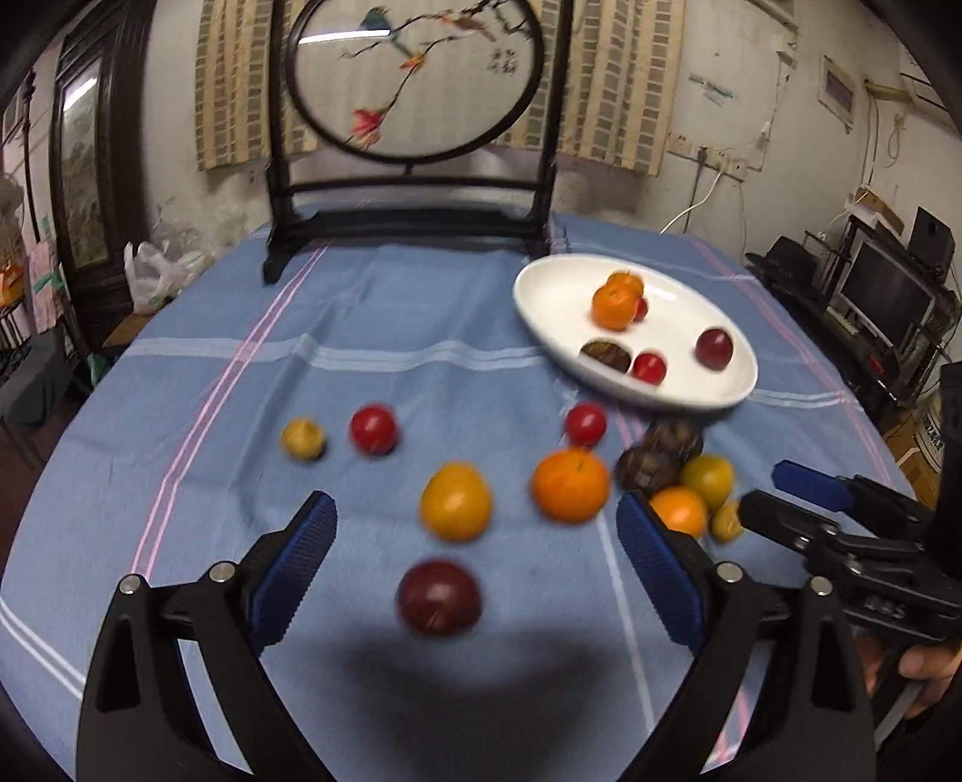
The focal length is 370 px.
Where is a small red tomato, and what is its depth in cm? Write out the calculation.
Location: (586, 421)
Opposite edges: (564, 425), (606, 425)
Span in pixels = 606 - 564 = 42 px
Physical span: about 2.8 cm
Depth = focal length * physical span / span in pixels = 370 * 2.8 / 42 = 24.7 cm
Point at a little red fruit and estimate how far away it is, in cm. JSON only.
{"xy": [713, 349], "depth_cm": 29.8}
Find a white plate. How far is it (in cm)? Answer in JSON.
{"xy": [556, 289], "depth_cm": 37.8}
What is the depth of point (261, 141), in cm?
77.1
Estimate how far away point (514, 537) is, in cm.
19.1
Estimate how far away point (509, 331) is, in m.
0.328
